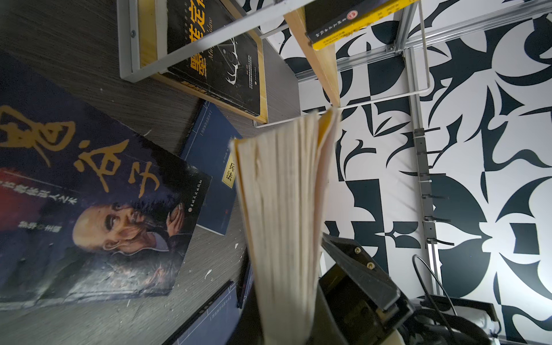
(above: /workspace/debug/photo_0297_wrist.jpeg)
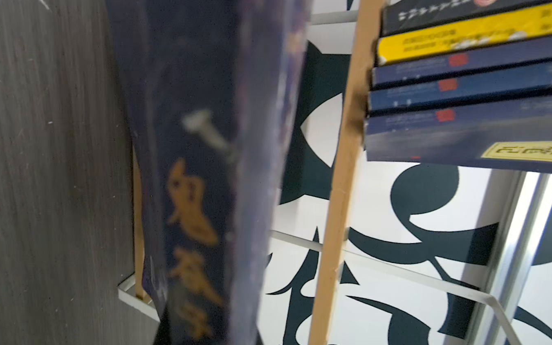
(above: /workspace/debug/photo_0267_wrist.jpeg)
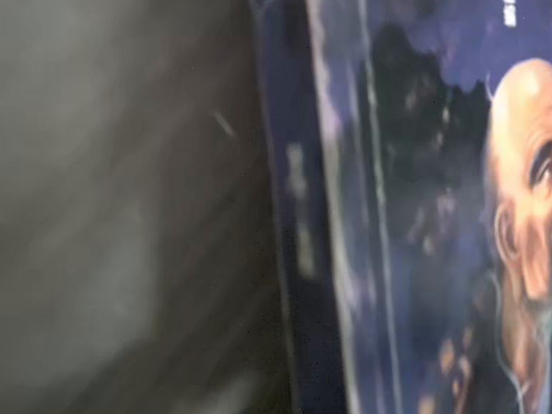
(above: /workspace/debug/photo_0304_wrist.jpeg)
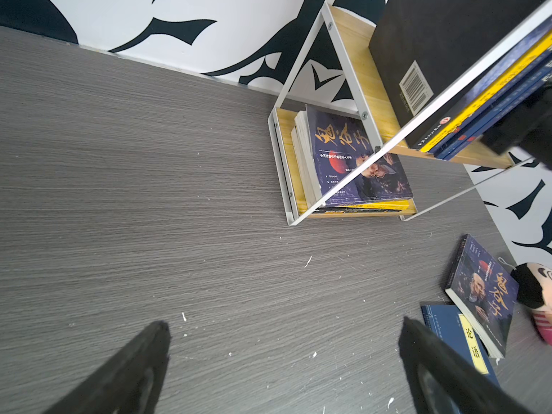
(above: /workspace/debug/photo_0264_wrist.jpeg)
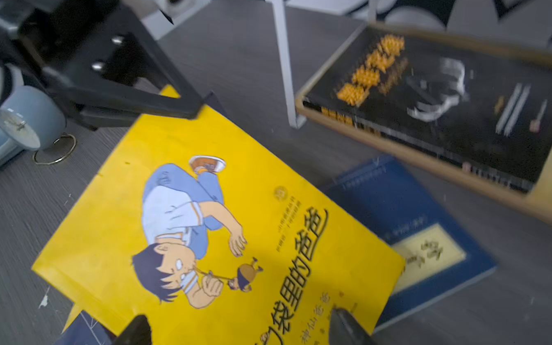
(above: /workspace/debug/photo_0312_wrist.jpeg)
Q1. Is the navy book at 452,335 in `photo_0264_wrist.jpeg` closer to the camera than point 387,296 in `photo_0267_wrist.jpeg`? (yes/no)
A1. yes

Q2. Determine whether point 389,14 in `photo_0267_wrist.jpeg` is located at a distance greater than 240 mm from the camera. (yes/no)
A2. no

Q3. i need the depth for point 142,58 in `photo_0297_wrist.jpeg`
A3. 207 mm

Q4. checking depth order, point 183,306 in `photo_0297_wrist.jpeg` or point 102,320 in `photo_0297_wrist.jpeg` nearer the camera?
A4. point 102,320 in `photo_0297_wrist.jpeg`

